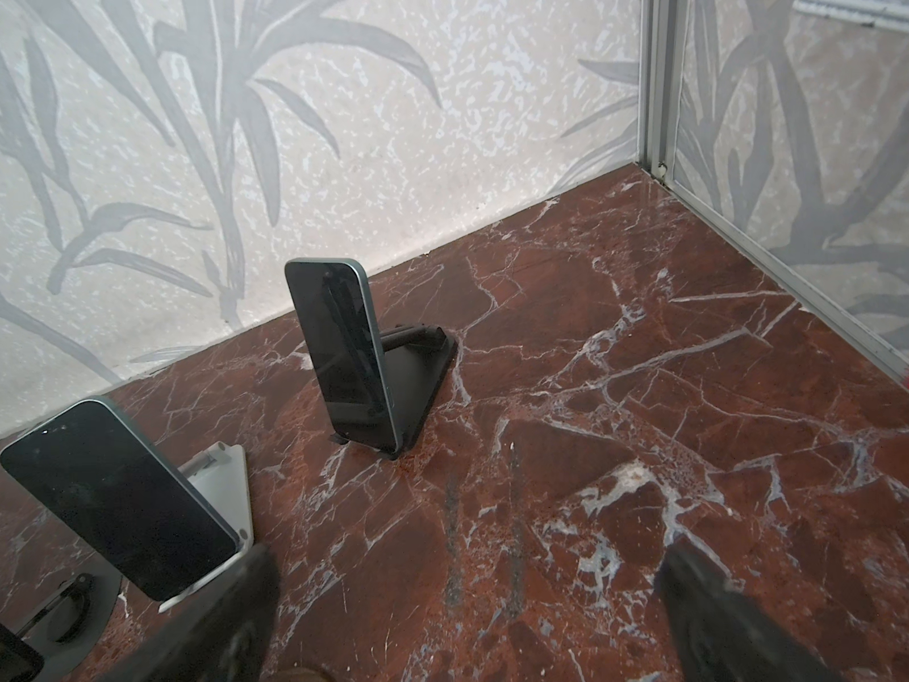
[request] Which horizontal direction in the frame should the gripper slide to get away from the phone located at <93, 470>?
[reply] right
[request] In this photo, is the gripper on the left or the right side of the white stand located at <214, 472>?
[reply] right
